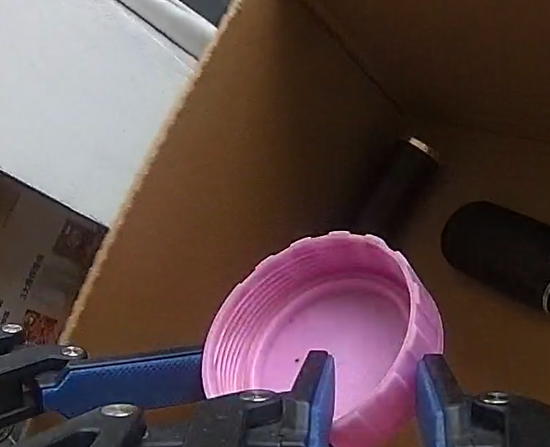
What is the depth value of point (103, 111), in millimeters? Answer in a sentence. The distance between the lens and point (103, 111) is 925 mm.
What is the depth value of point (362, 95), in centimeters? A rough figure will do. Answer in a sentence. The distance between the lens and point (362, 95) is 27 cm.
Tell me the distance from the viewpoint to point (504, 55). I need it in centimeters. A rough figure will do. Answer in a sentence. The distance from the camera to point (504, 55) is 20 cm.
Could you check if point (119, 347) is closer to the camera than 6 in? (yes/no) No
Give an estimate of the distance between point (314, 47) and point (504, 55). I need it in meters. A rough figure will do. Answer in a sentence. A string stretched from point (314, 47) to point (504, 55) would measure 0.08 m.
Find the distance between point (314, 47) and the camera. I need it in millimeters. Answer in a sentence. Point (314, 47) is at a depth of 247 mm.
